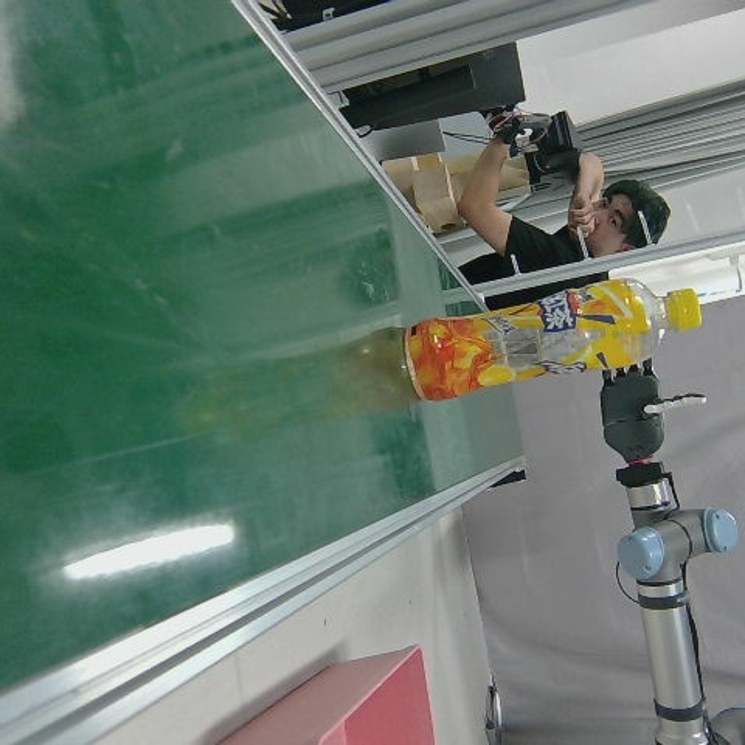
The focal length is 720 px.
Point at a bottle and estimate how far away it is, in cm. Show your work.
Pixel: (607, 325)
Edges: (546, 297), (560, 373)
Span in pixels = sqrt((560 - 546)^2 + (373 - 297)^2) = 77 px
Actual span: about 6.2 cm
Depth = focal length * actual span / span in pixels = 720 * 6.2 / 77 = 58.0 cm
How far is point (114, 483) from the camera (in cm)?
18.1
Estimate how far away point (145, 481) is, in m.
0.19
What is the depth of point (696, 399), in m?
1.26
